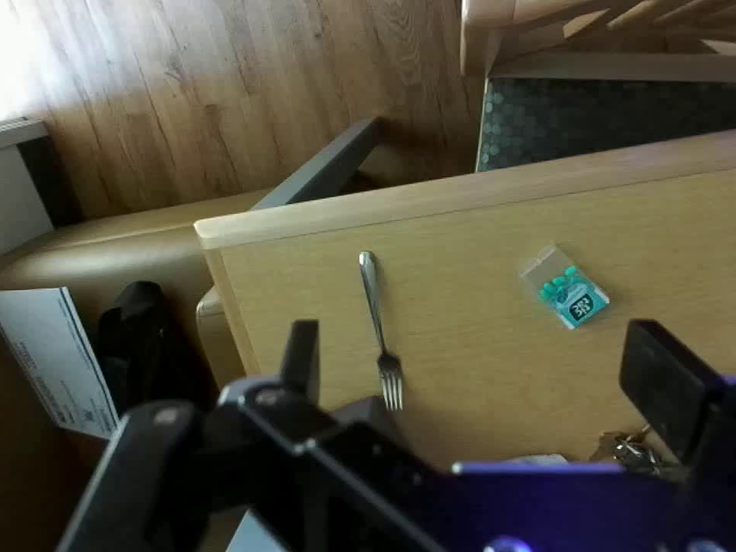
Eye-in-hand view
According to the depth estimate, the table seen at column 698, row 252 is 495 mm from the camera.
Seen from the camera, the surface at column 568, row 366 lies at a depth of 562 mm.
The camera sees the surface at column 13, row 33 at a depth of 1226 mm.
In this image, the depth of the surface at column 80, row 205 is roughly 1368 mm.
